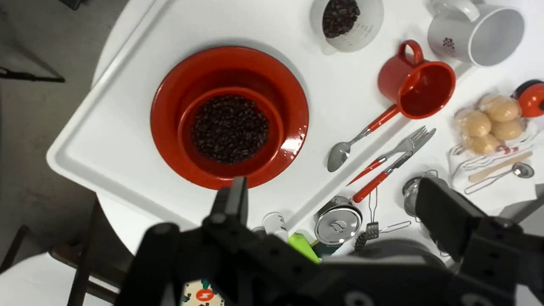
distance camera to the red plate at 293,106: 20.9 in.
point-to-point distance the spoon at 339,157–the spot at 161,13: 15.4 in.
depth reading for the spoon at 339,157: 24.0 in.
proximity winner the spot at 19,54 vs the spot at 450,88: The spot at 450,88.
farther item, the spot at 363,289 vs the spot at 27,126: The spot at 27,126.
